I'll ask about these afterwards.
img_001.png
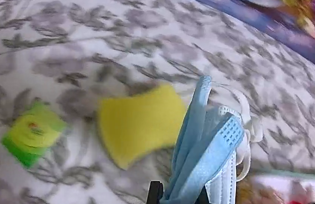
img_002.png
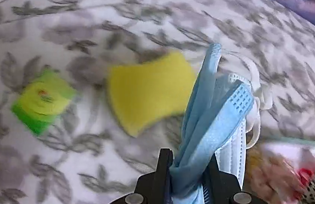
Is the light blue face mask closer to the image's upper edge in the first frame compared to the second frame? no
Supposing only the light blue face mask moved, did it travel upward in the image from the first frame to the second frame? yes
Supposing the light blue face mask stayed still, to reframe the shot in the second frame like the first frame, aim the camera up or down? up
